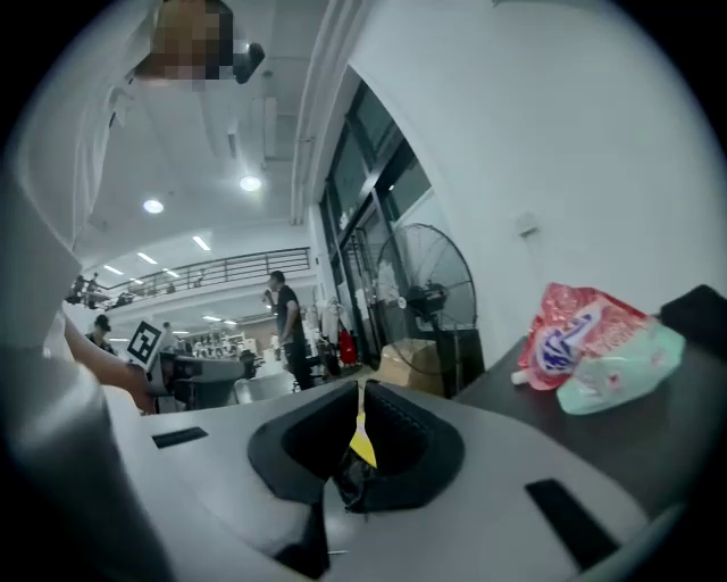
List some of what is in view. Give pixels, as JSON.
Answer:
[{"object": "bag", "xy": [591, 340]}]

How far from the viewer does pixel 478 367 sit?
1138mm

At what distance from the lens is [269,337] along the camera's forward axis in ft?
21.31

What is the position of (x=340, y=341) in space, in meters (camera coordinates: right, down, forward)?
(-0.457, 0.925, 3.059)

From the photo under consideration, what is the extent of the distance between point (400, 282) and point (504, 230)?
1.36 m

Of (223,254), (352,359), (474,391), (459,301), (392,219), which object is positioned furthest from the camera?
(223,254)

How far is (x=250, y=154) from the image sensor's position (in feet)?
10.34

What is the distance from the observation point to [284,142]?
319.6cm

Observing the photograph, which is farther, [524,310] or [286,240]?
[286,240]

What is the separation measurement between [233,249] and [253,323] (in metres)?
3.16

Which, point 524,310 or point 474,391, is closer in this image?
point 474,391

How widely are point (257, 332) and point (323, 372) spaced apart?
460.9 centimetres

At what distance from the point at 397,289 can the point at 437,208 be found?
101.1 centimetres

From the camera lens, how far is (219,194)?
3799mm

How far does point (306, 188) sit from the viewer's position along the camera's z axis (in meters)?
4.50

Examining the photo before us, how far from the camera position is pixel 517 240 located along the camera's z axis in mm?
645

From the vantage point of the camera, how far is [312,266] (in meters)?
5.48

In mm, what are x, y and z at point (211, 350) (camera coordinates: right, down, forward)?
(-4612, 1801, 4031)
